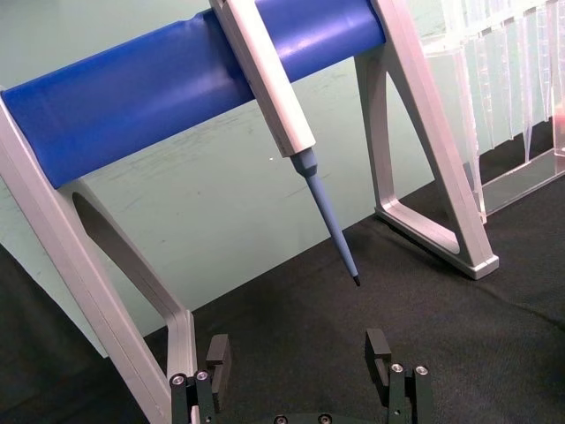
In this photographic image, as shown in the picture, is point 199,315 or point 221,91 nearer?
point 221,91

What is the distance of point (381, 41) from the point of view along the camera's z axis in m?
0.260

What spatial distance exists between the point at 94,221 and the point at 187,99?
0.138m

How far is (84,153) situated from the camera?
0.772ft

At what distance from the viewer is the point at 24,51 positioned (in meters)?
0.530

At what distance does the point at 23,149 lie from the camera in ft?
0.734

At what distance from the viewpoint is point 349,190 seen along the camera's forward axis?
0.783 m

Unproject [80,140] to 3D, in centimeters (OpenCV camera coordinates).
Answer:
(-13.8, -4.5, 23.5)

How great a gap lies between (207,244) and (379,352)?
0.580 meters

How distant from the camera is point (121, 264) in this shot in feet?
1.076

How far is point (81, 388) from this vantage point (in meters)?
0.364

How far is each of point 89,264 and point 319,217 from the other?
577mm

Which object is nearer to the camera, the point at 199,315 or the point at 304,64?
the point at 304,64

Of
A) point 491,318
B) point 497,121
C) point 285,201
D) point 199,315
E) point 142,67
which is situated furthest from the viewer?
point 497,121

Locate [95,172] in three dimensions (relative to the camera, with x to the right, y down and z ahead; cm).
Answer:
(-32.6, -5.9, 59.9)

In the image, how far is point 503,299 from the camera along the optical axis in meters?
0.265

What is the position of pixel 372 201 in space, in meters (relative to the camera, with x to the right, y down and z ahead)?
(0.207, -0.011, 0.819)

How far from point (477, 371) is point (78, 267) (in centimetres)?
27.4

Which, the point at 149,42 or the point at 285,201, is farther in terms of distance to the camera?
the point at 285,201

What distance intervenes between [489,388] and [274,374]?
0.156 metres

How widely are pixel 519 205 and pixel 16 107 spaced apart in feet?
1.432

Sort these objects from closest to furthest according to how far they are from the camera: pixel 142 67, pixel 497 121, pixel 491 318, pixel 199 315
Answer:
pixel 142 67, pixel 491 318, pixel 199 315, pixel 497 121

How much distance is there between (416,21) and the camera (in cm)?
72.5
